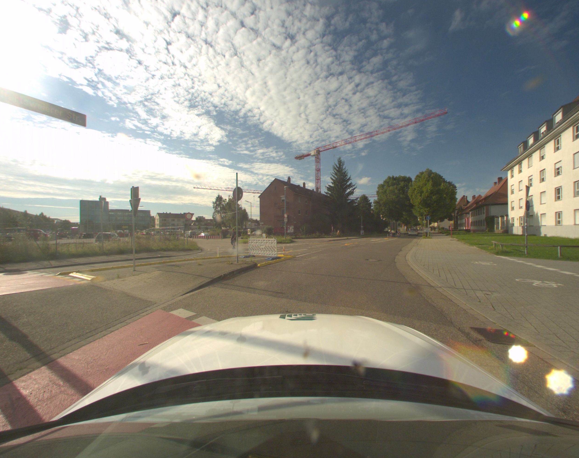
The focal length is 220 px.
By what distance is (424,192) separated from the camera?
116ft

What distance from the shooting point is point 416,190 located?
35.8m

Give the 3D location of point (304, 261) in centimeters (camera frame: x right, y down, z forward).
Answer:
(77, 155, 1086)

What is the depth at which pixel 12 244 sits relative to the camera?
1223 cm

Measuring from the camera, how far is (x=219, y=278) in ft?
22.5

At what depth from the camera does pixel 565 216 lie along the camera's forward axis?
74.3 feet

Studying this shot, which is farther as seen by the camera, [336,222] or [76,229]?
[76,229]

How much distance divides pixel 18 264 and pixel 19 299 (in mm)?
8952

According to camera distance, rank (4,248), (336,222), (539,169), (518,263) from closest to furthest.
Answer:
(518,263) < (4,248) < (539,169) < (336,222)

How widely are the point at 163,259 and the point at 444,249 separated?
62.1 feet

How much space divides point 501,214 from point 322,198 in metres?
43.0

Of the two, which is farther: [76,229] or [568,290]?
[76,229]

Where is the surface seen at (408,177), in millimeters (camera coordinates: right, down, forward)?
(36558, -15635, 67959)

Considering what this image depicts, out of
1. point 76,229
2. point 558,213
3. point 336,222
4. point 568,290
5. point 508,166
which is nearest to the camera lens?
point 568,290

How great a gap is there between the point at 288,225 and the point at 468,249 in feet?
117

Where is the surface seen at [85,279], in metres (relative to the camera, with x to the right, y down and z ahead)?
(-6.48, 1.58, 7.28)

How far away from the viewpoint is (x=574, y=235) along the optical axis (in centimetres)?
2137

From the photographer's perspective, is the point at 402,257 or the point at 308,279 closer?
the point at 308,279

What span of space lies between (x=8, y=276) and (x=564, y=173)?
4212 centimetres

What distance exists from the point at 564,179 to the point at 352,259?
94.2ft

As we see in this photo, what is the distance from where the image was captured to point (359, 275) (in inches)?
292

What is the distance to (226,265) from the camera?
8.78m

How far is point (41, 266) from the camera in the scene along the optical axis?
1042 cm
